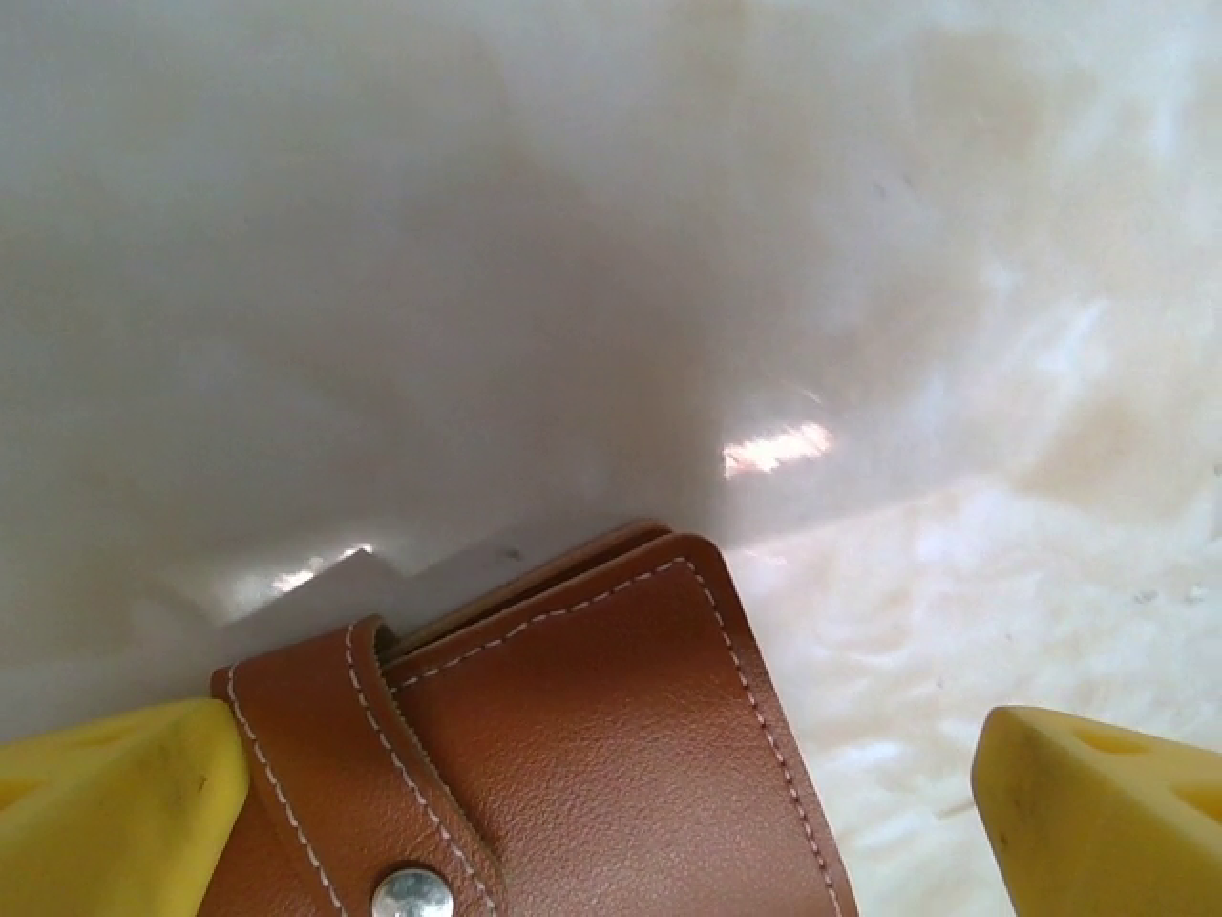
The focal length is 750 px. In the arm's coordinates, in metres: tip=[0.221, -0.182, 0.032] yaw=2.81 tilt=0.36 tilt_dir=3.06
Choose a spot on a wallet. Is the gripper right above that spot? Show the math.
Wallet: pixel (569, 746)
Where the gripper would land: (604, 739)
Offset right in the picture ≈ -0.004 m
Offset up in the picture ≈ 0.000 m
Picture right, in the arm's axes = (cos(yaw), sin(yaw)) = (cos(2.81), sin(2.81)) = (-0.946, 0.326)
Picture up, in the arm's axes = (-sin(yaw), cos(yaw)) = (-0.326, -0.946)
Move = offset right · picture right + offset up · picture up = -0.004 · (-0.946, 0.326) + 0.000 · (-0.326, -0.946) = (0.004, -0.001) m
Target = tip + move = (0.221, -0.182) + (0.004, -0.001) = (0.225, -0.183) m
Distance to move = √(0.004² + (-0.001)²) = 0.004 m
Lined up (within 0.02 m)? 0.004 < 0.02, so yes
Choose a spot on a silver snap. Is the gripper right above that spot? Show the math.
Silver snap: pixel (430, 889)
Where the gripper would land: (604, 739)
Offset right in the picture ≈ -0.023 m
Offset up in the picture ≈ -0.011 m
Picture right, in the arm's axes = (cos(yaw), sin(yaw)) = (cos(2.81), sin(2.81)) = (-0.946, 0.326)
Picture up, in the arm's axes = (-sin(yaw), cos(yaw)) = (-0.326, -0.946)
Move = offset right · picture right + offset up · picture up = -0.023 · (-0.946, 0.326) + (-0.011) · (-0.326, -0.946) = (0.025, 0.003) m
Target = tip + move = (0.221, -0.182) + (0.025, 0.003) = (0.246, -0.179) m
Distance to move = √(0.025² + 0.003²) = 0.025 m
Lined up (within 0.02 m)? 0.025 ≥ 0.02, so no
